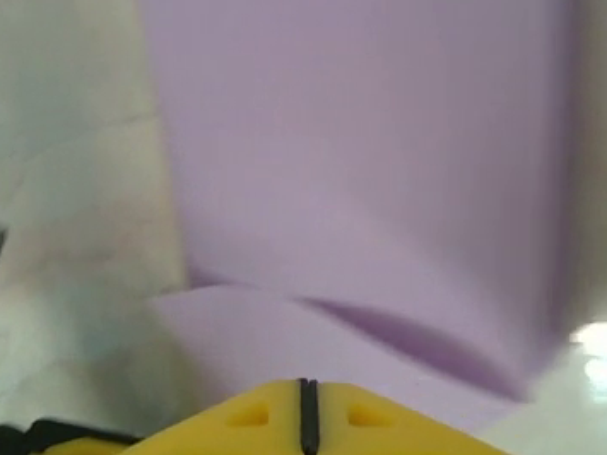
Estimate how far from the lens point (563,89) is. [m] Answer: 0.098 metres.
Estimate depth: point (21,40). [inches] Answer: 7.9 inches.
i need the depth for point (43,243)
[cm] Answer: 23.1 centimetres.
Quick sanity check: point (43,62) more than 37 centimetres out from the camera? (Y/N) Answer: N.
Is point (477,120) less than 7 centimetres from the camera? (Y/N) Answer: N.
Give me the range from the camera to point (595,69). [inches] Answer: 3.7 inches.
